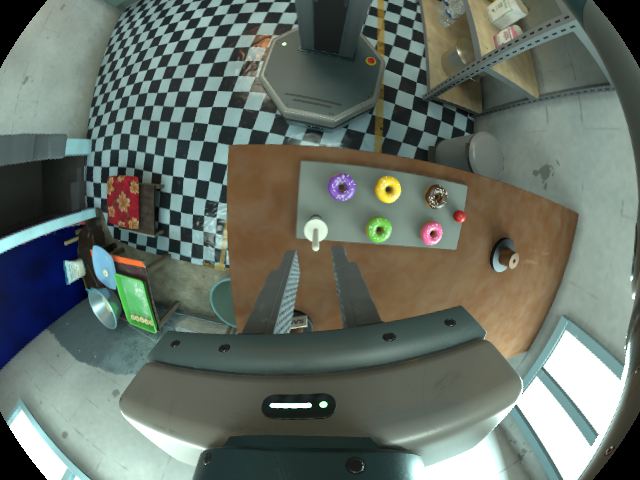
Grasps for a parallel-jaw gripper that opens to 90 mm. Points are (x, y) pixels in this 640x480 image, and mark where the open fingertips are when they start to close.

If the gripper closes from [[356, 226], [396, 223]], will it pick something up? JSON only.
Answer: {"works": true}

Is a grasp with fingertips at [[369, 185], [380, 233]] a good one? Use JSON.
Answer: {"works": false, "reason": "finger_hits_object"}

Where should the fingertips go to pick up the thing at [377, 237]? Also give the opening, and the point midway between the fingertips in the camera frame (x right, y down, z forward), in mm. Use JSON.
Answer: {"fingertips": [[365, 241], [389, 213]], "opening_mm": 68, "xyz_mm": [104, -22, 387]}

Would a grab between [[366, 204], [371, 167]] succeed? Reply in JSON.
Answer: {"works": false, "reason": "slips"}

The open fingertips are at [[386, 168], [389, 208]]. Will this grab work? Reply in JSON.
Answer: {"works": true}

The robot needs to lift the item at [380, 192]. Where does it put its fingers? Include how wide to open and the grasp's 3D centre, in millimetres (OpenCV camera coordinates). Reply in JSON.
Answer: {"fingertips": [[382, 207], [388, 170]], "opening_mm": 66, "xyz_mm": [116, -90, 368]}

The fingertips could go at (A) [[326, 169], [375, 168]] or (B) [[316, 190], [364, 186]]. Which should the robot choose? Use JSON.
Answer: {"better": "B", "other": "slips"}

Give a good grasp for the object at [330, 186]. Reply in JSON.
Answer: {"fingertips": [[326, 165], [356, 207]]}

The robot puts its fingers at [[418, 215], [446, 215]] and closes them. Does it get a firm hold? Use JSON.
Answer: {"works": false, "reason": "misses"}

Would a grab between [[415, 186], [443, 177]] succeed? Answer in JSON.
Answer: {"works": false, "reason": "slips"}

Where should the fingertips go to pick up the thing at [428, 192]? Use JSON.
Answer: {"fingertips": [[430, 213], [435, 178]]}

